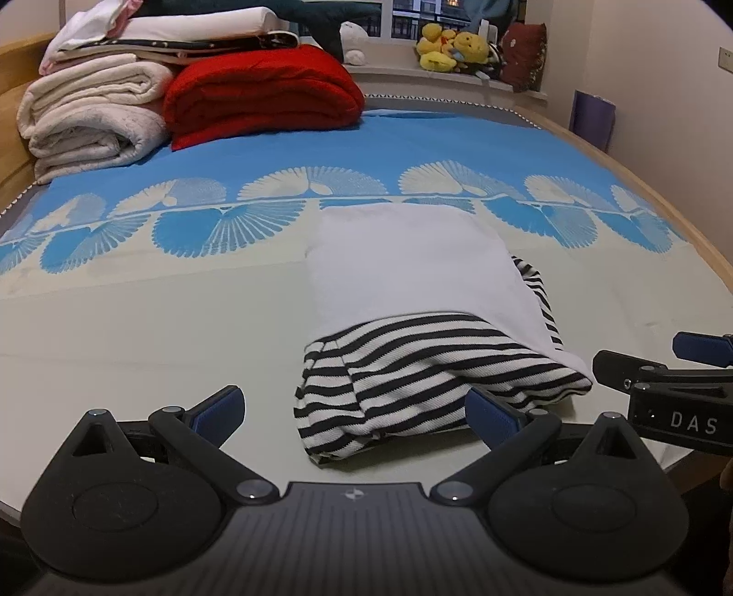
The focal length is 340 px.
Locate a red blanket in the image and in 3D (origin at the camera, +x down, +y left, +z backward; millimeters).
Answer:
(261, 92), at (-580, 266, -763)

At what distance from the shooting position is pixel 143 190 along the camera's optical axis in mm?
638

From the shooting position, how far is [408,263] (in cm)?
31.4

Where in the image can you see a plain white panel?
[412, 262]

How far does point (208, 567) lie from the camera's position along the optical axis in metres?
0.037

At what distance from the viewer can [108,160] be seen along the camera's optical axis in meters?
0.755

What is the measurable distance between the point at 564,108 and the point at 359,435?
1714mm

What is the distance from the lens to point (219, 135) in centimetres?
83.7

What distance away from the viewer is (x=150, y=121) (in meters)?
0.748

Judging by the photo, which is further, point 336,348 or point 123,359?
point 123,359

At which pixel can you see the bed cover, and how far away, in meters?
[138, 321], 0.363 meters

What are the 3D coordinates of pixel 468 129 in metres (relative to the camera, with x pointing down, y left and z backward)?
(-0.580, -0.360, -0.968)

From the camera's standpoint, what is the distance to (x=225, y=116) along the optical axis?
0.811 meters

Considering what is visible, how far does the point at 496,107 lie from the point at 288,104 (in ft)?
3.407

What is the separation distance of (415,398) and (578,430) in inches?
6.31

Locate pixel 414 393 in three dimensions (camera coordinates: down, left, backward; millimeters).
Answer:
(63, -39, -236)

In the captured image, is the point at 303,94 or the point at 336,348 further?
the point at 303,94

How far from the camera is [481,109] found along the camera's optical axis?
1.241 metres

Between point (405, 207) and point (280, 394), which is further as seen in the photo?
point (405, 207)

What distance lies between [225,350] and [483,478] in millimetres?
323
